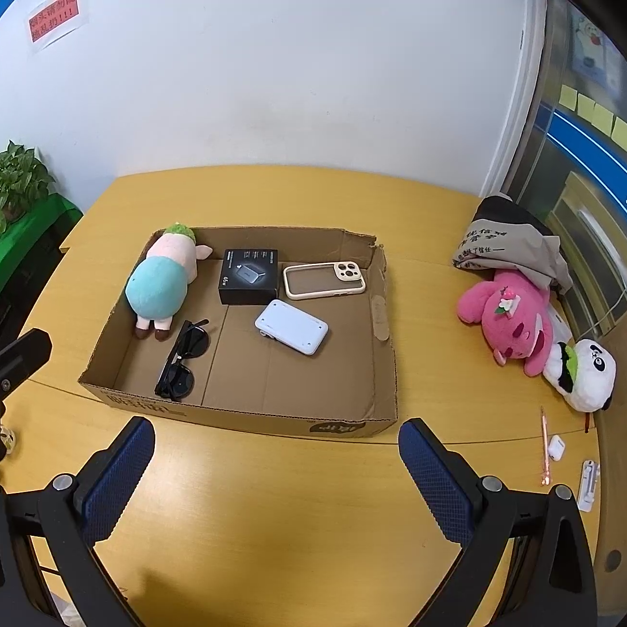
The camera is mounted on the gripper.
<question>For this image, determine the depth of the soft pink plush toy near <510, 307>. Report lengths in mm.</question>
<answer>385</answer>
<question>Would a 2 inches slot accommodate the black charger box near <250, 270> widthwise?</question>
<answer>no</answer>
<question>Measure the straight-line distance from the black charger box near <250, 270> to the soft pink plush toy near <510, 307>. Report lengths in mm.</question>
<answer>462</answer>
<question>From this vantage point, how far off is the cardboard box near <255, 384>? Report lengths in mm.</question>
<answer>447</answer>
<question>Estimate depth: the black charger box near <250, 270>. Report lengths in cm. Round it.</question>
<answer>51</answer>
